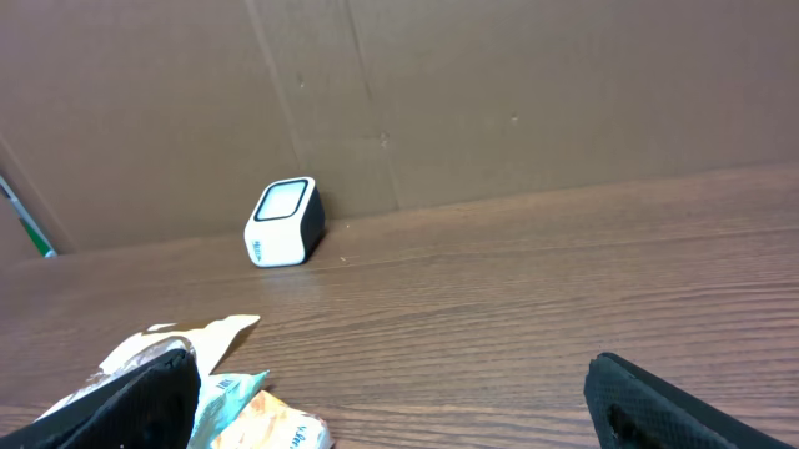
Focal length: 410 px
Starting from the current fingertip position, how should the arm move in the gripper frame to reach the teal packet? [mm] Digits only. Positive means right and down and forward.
-142, 199, 177

